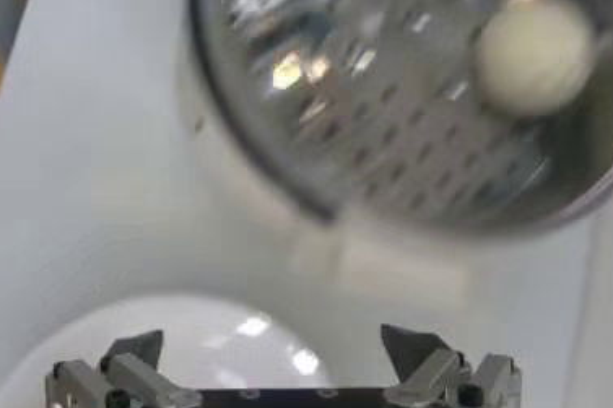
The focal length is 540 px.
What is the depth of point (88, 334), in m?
0.413
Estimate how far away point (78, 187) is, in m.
0.437
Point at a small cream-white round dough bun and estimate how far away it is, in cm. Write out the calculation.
Location: (534, 57)
Endpoints: (535, 0), (535, 116)
Span in pixels = 116 − 0 = 116 px
Physical span ≈ 7.8 cm
Distance from the camera = focal length × physical span / span in pixels = 540 × 7.8 / 116 = 36.3 cm
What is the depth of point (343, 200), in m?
0.289
